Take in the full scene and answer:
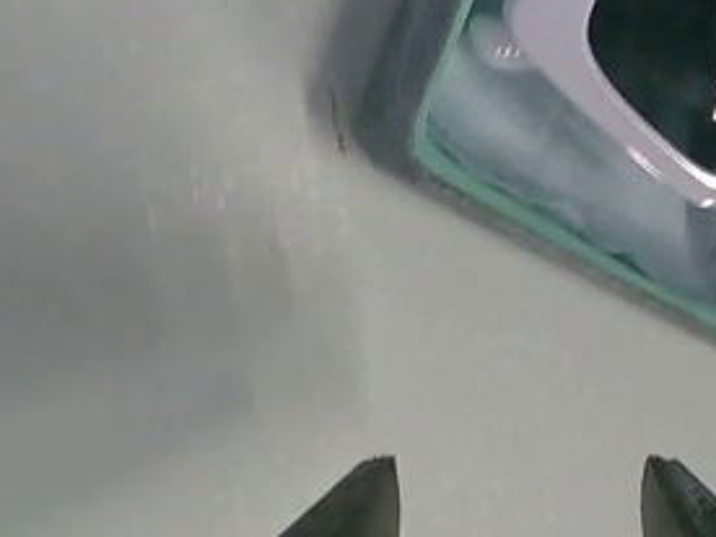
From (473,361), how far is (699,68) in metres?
0.067

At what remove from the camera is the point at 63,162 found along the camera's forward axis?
5.70 inches

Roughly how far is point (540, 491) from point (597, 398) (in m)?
0.023

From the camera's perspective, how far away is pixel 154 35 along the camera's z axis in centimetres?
14.8

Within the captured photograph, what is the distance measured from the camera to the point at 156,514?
16.1 cm

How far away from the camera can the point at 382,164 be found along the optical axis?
0.560 ft

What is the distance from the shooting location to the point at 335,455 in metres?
0.177

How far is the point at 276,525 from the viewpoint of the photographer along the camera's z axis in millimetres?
173

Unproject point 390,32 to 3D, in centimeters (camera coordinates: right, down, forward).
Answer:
(0.6, -3.8, 16.7)

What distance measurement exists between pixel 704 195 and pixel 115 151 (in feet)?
0.312

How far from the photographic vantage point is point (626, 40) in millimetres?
159

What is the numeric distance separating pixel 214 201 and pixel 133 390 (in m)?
0.030

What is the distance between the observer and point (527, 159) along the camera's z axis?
17.4 cm

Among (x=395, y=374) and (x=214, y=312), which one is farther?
(x=395, y=374)

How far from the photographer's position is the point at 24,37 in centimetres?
13.9

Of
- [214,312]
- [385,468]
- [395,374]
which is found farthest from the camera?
[395,374]

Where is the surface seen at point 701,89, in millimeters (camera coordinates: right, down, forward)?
(58, -30, 165)

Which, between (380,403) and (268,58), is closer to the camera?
(268,58)

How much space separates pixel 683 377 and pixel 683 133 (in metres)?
0.077

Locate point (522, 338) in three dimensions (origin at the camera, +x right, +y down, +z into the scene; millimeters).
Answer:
(32, 14, 195)

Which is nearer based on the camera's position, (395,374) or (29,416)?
(29,416)

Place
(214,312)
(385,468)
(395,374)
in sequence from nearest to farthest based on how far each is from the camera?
(385,468), (214,312), (395,374)

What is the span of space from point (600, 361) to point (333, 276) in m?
0.068
